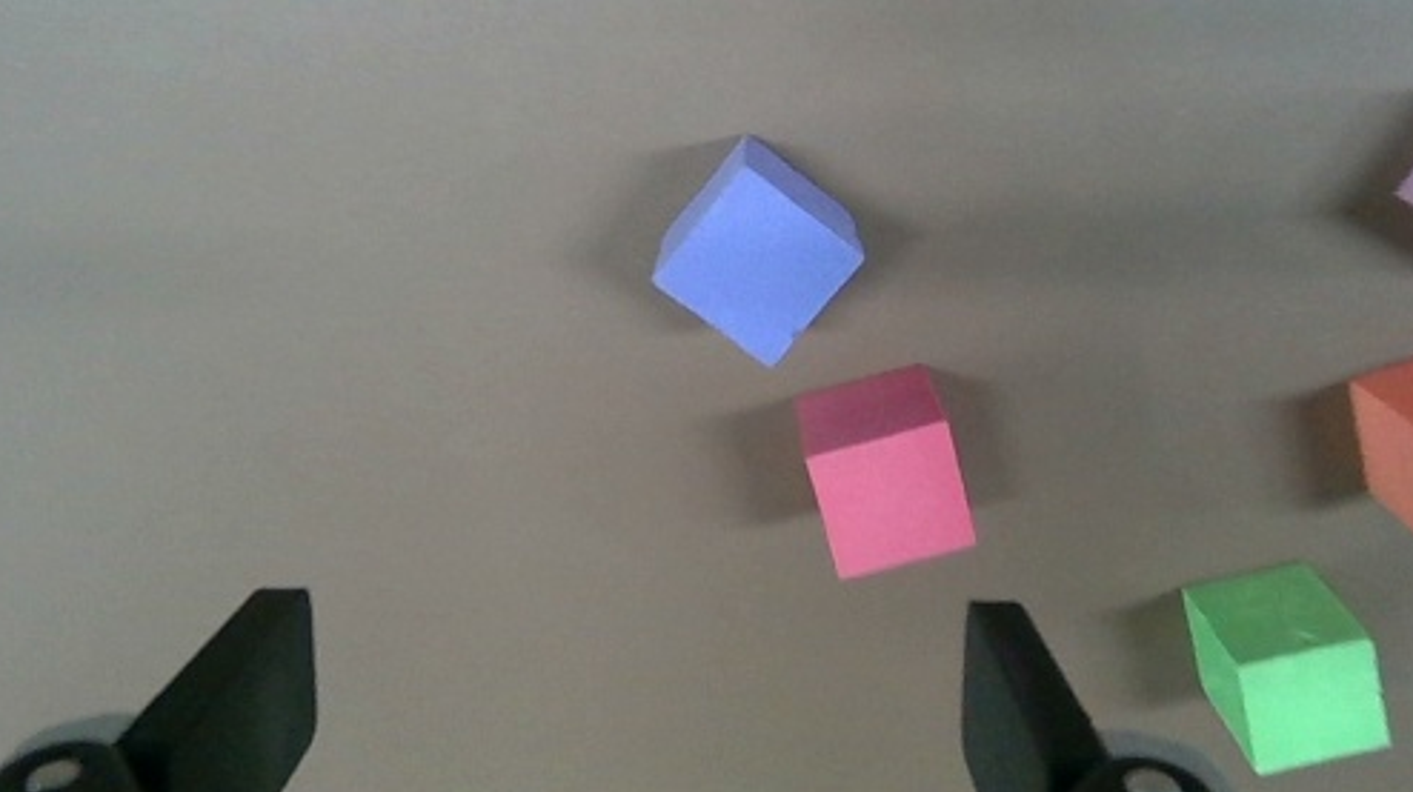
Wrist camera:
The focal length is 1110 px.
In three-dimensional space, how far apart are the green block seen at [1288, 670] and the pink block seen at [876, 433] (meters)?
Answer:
approximately 0.215 meters
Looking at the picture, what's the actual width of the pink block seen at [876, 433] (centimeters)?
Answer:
approximately 5.8 centimeters
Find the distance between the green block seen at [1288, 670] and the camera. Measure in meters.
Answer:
approximately 0.479 meters
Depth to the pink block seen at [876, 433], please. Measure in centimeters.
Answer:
approximately 45.4 centimeters
